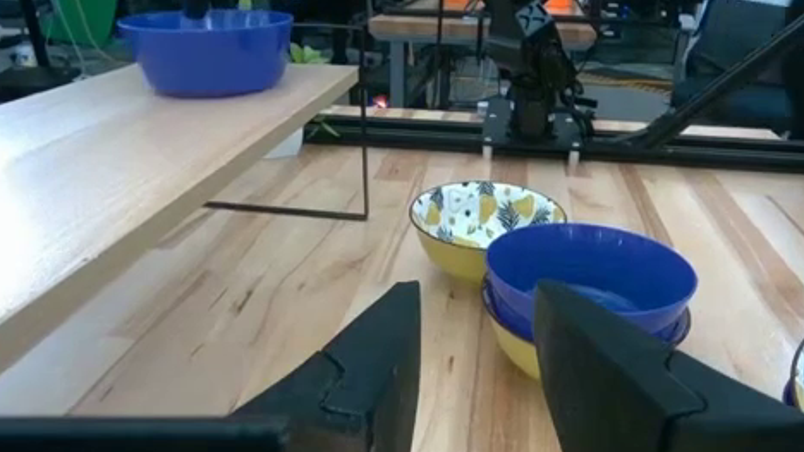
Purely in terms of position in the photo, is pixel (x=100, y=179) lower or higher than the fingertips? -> higher
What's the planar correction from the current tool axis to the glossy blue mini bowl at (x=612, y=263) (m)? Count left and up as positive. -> -0.108, -0.102
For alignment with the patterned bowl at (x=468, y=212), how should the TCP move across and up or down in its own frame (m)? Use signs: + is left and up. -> -0.021, -0.112
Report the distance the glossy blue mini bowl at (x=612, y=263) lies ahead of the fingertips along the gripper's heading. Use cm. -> 23.6
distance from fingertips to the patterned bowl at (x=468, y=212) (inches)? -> 15.0
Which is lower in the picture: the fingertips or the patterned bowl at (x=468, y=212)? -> the fingertips
